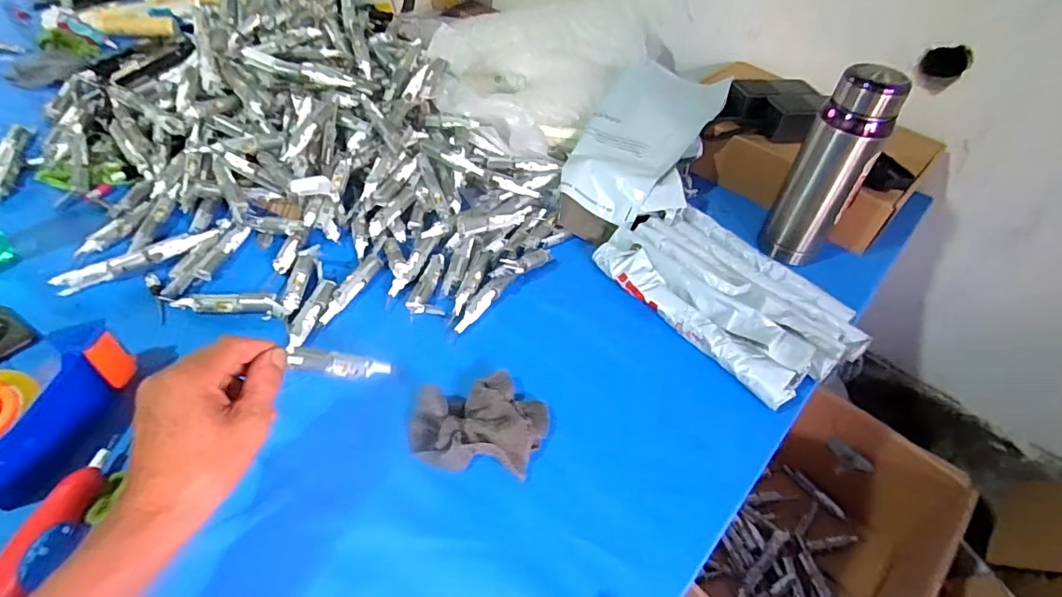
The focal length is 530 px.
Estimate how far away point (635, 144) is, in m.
0.712
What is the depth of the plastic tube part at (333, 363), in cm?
46.4
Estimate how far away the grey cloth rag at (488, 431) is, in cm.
47.9
